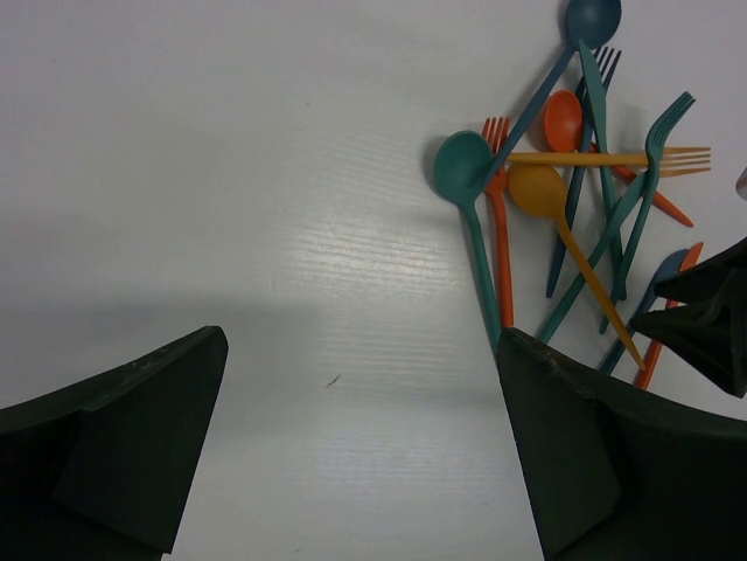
If this photo were flipped horizontally, would the blue spoon at <670, 263> appear on the right or left side of the gripper?

left

Viewed from the camera, which direction does the teal spoon at <465, 154> move if it trades places with the blue spoon at <670, 263>: right or left?

right

If the items were listed from top to bottom as they appear in the image, would the blue spoon at <670, 263> come after the teal spoon at <465, 154>?

yes

